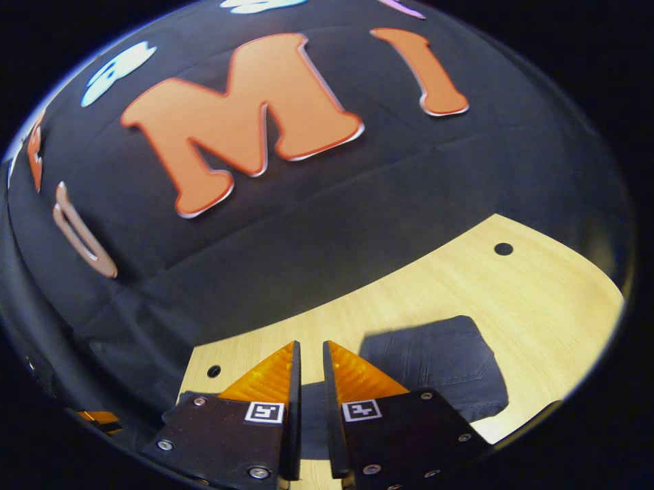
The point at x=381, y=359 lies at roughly 24.1 centimetres from the camera.
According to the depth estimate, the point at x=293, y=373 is 9.7 centimetres from the camera.
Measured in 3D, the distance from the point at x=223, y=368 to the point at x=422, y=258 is 45.0 centimetres.
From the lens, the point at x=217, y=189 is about 27.1 centimetres away.
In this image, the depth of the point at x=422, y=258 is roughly 40.1 centimetres.
